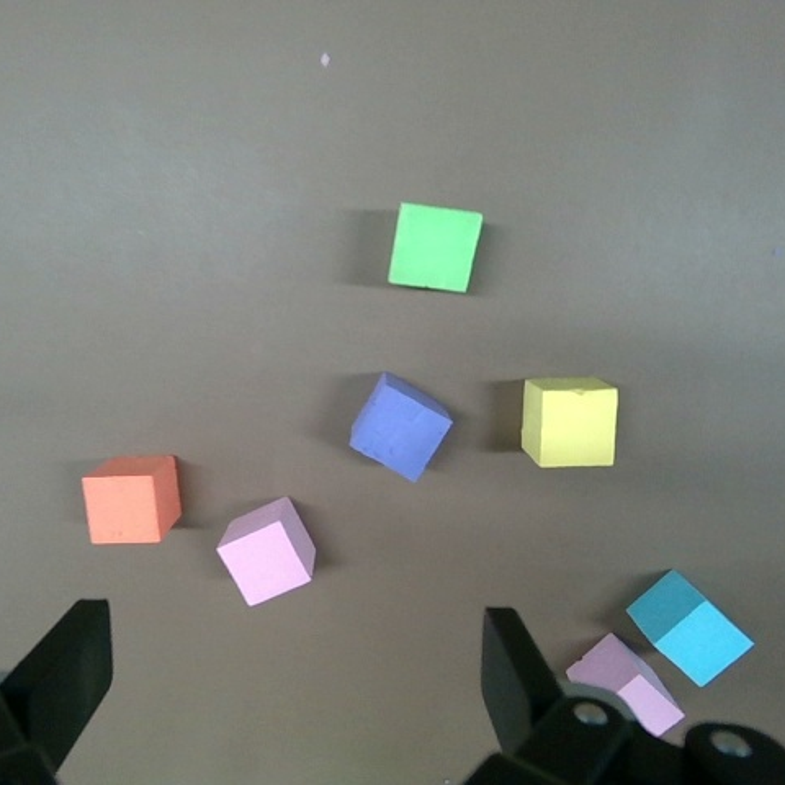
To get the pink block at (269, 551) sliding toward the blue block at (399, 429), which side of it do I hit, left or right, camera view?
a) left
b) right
a
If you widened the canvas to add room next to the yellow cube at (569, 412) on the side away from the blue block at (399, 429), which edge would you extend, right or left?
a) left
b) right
b
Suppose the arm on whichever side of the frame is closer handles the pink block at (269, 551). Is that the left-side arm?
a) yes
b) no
a
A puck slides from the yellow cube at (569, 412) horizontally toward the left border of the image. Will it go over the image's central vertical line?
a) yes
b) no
a
